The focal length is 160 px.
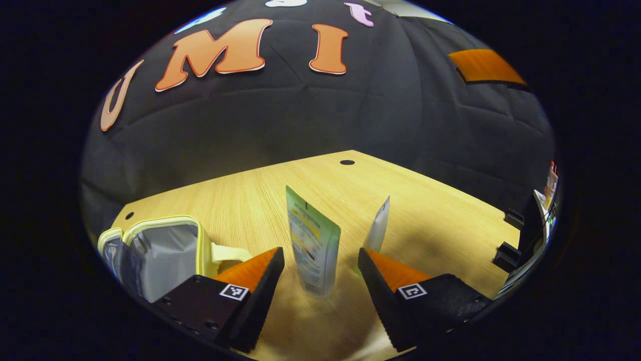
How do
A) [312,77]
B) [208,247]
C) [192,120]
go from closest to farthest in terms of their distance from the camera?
[208,247], [192,120], [312,77]

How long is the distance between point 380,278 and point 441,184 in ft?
1.465

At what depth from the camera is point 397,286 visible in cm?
7.2

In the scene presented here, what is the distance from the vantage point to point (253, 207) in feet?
1.093

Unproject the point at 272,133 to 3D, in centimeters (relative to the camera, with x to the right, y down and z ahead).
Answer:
(-17.1, -20.3, 52.8)

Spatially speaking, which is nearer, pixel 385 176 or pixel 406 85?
pixel 385 176

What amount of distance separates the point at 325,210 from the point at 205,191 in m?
0.396

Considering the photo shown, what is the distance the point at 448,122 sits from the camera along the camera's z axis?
1.795ft

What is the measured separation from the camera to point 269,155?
573mm

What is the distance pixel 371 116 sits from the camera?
661 millimetres

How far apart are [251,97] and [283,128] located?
0.576ft

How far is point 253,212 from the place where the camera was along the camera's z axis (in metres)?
0.316

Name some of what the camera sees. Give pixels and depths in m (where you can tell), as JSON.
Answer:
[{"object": "white tube", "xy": [379, 228]}, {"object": "small suitcase", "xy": [168, 251]}, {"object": "wooden table", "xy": [280, 194], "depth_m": 0.382}]

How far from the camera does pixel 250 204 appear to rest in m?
0.347

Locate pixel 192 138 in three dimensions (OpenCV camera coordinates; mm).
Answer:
(-429, -170, 390)

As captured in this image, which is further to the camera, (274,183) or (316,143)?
(316,143)

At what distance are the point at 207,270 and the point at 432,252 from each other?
0.309 m

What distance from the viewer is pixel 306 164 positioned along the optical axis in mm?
582
